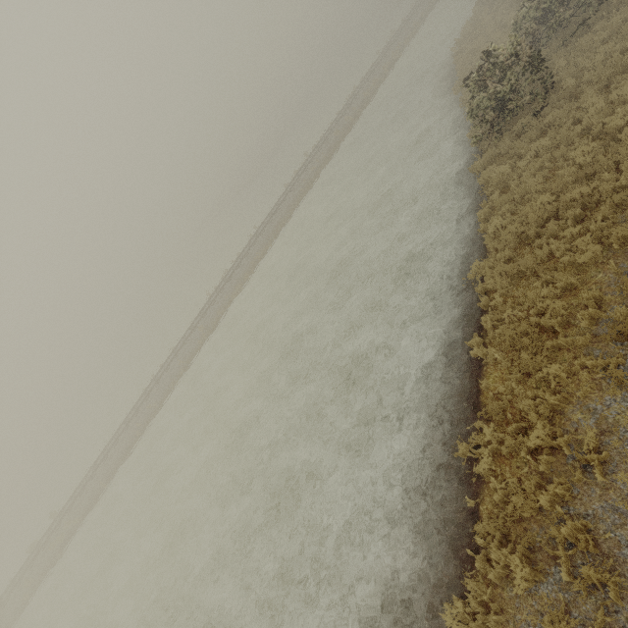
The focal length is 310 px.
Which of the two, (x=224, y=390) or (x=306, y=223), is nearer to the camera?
(x=224, y=390)

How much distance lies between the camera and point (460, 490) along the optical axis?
7.28 m

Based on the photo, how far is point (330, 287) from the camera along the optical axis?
1745cm

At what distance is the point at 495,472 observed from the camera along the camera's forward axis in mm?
6957

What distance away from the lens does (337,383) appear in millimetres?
12742

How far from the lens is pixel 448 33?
27500 millimetres

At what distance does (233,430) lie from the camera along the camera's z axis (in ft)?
54.4

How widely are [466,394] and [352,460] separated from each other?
4.18 m

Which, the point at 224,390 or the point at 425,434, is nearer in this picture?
the point at 425,434

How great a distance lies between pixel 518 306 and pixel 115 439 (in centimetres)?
3133

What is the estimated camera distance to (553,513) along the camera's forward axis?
19.1 ft

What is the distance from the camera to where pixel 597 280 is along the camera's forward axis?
7633 millimetres

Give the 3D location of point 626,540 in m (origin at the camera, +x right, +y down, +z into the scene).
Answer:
(5.00, 3.62, 5.03)

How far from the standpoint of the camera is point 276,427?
1402 cm

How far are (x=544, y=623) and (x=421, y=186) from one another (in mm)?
16399

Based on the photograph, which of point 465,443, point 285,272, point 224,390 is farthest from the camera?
point 285,272

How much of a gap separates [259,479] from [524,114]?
18.3 meters

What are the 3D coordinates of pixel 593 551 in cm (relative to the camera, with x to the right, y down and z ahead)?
(448, 382, 504)

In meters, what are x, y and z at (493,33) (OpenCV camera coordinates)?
(10.98, -17.17, 19.25)

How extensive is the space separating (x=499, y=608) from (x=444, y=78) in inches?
1106

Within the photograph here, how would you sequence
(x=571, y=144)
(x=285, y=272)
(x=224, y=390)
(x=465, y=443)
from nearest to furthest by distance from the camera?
1. (x=465, y=443)
2. (x=571, y=144)
3. (x=224, y=390)
4. (x=285, y=272)

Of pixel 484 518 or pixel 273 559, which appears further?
pixel 273 559
